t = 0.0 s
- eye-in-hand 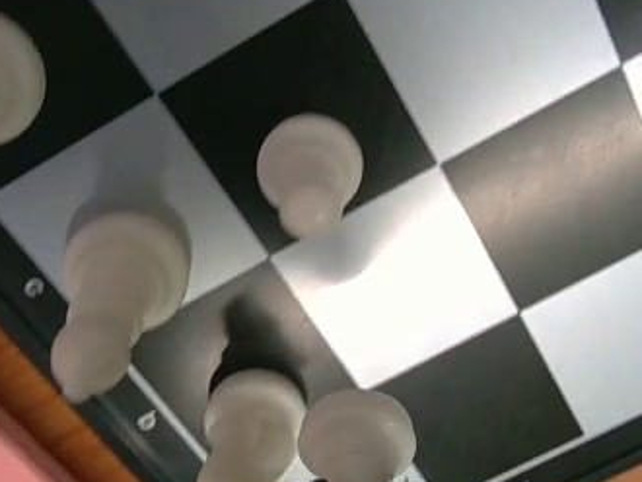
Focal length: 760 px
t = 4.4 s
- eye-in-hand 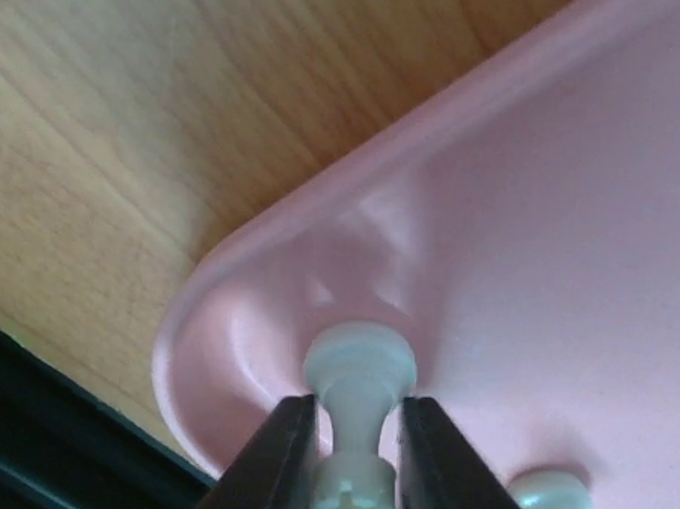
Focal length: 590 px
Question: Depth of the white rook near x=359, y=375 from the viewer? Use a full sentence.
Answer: The range from the camera to the white rook near x=359, y=375 is 9.0 cm.

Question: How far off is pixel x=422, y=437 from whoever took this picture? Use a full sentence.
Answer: From the look of it, pixel x=422, y=437 is 7.7 cm from the camera.

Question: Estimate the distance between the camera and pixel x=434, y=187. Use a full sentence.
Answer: From the lens, pixel x=434, y=187 is about 7.7 cm away.

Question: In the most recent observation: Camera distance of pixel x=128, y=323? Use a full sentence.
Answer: The camera's distance to pixel x=128, y=323 comes out to 10.0 cm.

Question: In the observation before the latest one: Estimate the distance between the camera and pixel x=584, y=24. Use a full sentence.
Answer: Measured from the camera, pixel x=584, y=24 is 11.1 cm away.

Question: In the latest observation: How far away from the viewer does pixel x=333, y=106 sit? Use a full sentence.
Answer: Relative to the camera, pixel x=333, y=106 sits at a depth of 7.4 cm.

